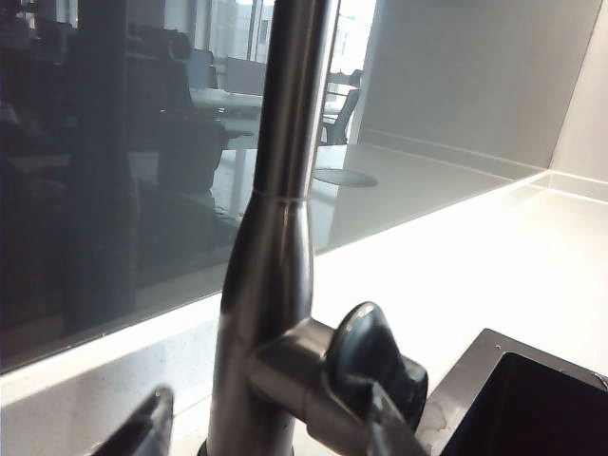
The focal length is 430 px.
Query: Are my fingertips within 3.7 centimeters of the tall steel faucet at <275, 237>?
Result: no
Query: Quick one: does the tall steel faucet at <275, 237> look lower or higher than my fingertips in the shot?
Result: higher
